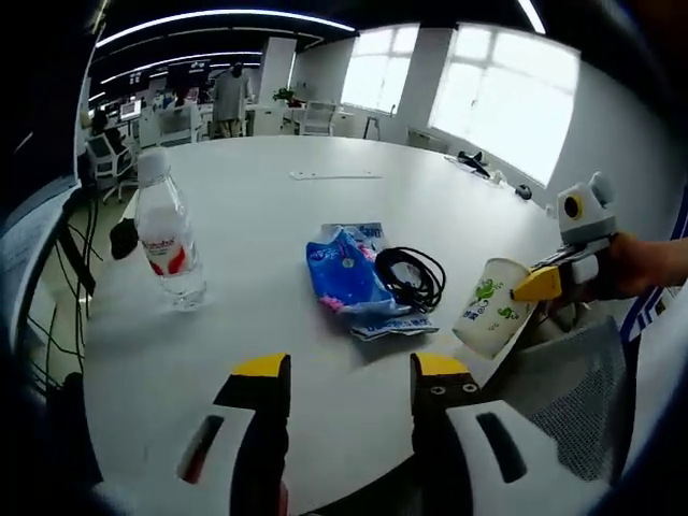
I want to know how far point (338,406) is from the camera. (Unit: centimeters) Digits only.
17.5
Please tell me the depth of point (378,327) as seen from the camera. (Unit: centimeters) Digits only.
22.8
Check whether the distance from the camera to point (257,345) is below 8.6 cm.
No
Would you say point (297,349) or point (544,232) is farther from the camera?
point (544,232)
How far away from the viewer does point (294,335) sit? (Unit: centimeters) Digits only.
22.5
